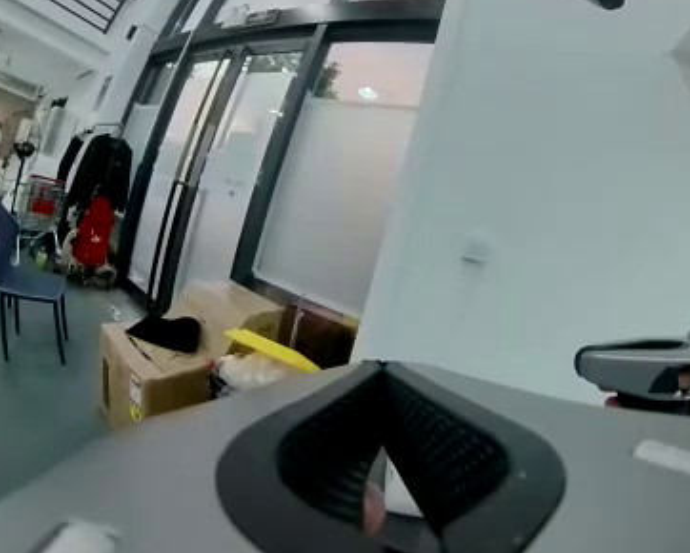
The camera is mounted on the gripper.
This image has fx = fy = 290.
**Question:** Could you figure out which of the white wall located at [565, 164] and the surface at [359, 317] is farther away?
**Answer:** surface at [359, 317]

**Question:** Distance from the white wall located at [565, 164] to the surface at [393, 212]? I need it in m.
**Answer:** 0.72

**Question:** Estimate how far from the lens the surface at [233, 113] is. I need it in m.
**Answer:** 1.94

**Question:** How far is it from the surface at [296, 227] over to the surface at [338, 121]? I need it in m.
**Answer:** 0.71

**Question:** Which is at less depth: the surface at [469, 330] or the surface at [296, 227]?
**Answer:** surface at [469, 330]

